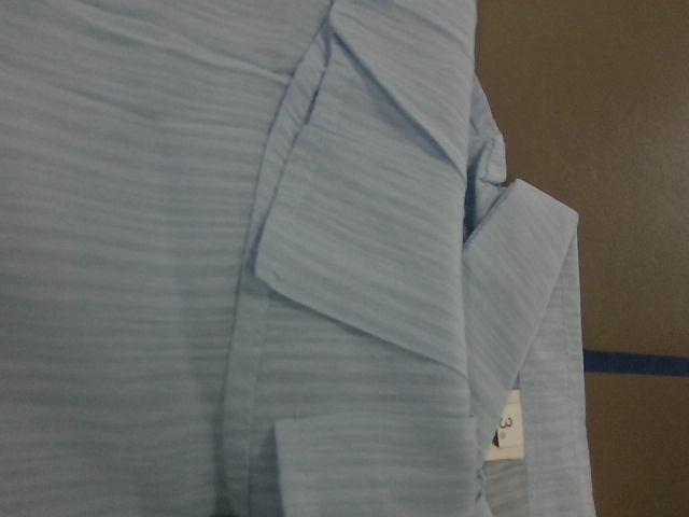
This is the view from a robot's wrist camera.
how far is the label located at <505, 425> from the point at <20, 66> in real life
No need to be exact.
~195 mm
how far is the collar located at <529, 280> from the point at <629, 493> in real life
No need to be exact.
~110 mm
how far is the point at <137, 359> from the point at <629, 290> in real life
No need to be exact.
~225 mm
